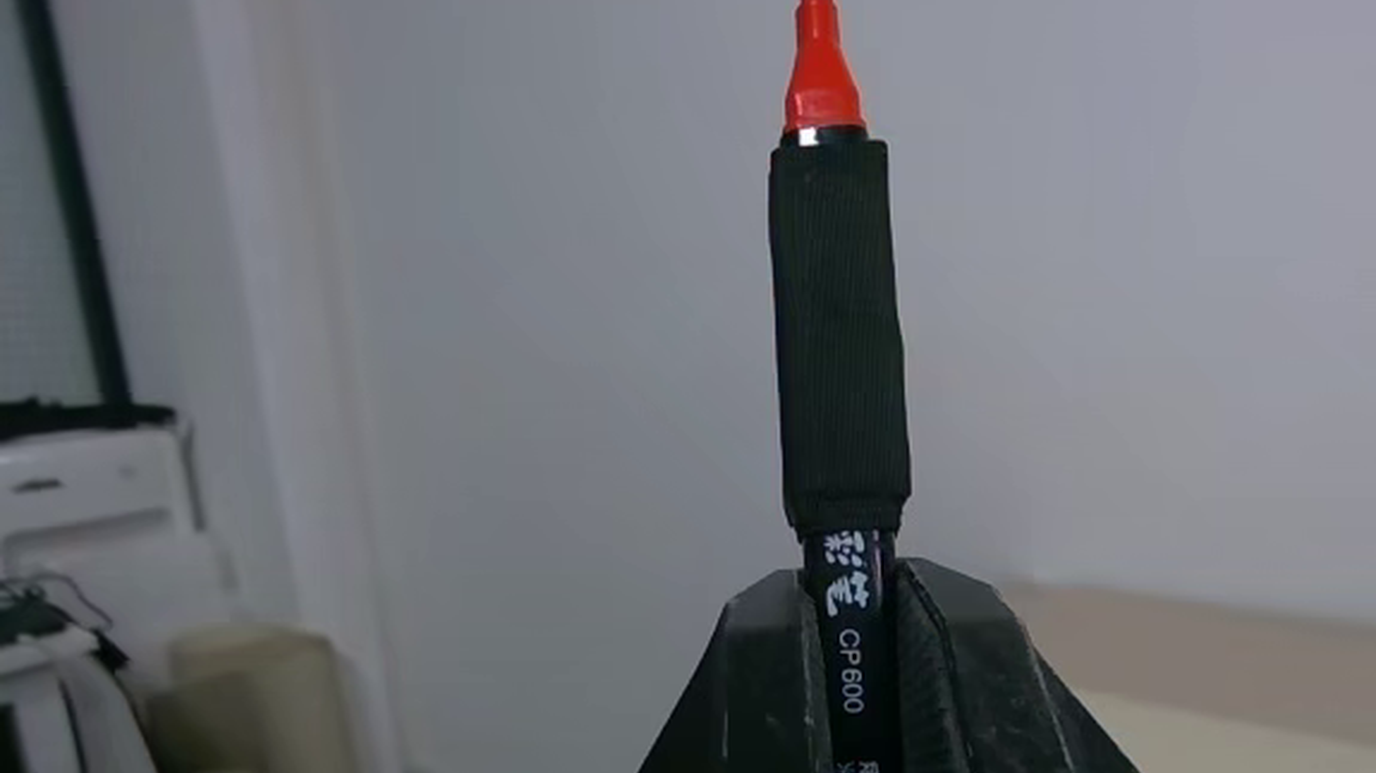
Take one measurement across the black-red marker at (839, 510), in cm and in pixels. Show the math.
Physical span ≈ 1.1 cm
Opposite edges: (788, 514), (901, 507)
Span in the image = sqrt((901 - 788)^2 + (514 - 507)^2) = 113 px
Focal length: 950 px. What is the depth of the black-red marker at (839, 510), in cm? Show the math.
Depth = focal length * physical span / span in the image = 950 * 1.1 / 113 = 9.2 cm
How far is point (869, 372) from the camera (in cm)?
9.7
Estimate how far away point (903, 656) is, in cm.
8.9
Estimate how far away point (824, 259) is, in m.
0.098
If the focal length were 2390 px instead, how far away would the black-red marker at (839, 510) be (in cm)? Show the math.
Depth = focal length * physical span / span in the image = 2390 * 1.1 / 113 = 23.3 cm
